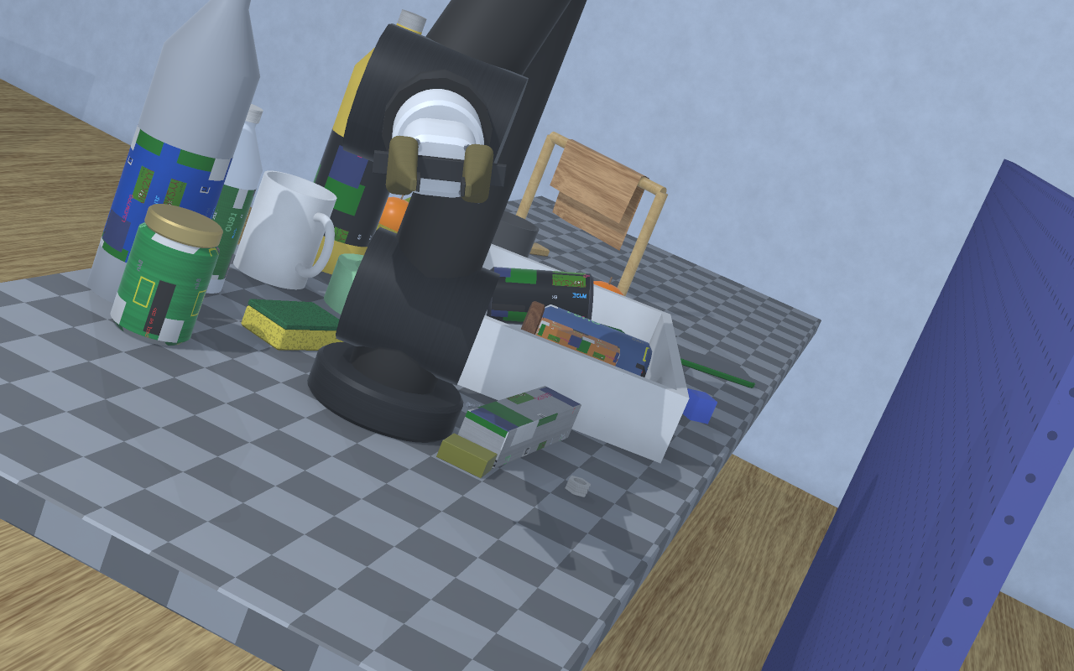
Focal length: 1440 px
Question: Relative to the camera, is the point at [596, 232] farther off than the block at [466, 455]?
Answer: Yes

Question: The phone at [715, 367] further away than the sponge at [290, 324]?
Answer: Yes

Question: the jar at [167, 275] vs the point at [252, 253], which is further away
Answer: point at [252, 253]

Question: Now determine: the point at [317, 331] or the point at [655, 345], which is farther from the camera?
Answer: point at [655, 345]

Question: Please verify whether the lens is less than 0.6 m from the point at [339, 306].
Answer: No

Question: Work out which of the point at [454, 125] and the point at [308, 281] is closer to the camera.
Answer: point at [454, 125]

